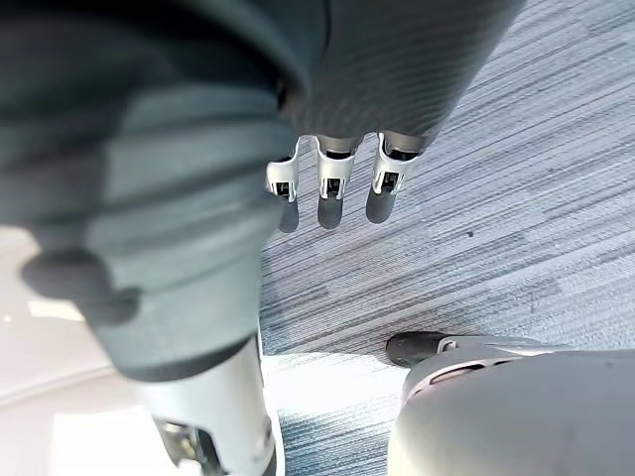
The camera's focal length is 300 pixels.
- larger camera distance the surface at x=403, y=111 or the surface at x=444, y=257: the surface at x=444, y=257
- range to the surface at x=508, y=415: 137 mm
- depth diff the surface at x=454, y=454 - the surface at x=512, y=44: -466 mm
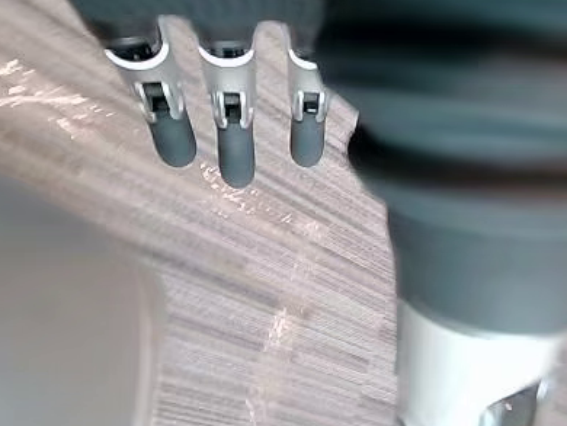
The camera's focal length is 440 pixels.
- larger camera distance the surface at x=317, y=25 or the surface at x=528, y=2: the surface at x=317, y=25
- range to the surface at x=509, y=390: 76 mm
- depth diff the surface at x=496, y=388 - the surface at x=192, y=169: -532 mm
